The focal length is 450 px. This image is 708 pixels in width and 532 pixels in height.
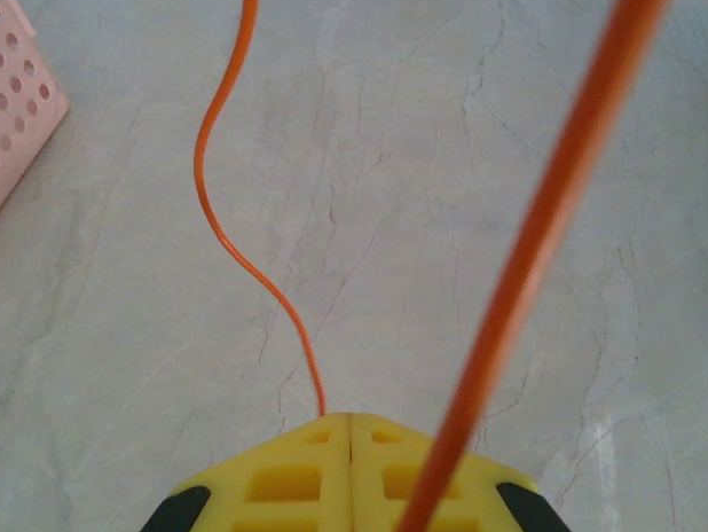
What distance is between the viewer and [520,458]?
17.4cm

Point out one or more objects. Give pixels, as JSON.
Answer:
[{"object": "orange cable", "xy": [201, 164]}]

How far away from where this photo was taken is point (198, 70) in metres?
0.31

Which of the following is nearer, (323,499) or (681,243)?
(323,499)

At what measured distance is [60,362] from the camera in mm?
199

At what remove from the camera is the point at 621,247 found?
0.22 meters

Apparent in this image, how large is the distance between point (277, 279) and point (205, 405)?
0.07m

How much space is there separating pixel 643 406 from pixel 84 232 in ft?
0.91

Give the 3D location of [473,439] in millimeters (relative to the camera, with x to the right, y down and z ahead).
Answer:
(48, 69, 178)

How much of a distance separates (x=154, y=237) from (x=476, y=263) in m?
0.17

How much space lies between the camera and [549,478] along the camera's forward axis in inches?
6.70

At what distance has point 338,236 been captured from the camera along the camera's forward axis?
232mm

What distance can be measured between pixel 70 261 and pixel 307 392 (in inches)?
5.63

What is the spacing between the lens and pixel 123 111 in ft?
0.94

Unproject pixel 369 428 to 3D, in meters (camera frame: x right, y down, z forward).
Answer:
(0.003, 0.030, 0.082)

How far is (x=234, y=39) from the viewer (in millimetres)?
327

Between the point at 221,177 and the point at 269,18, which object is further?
the point at 269,18

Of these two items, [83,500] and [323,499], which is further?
[83,500]
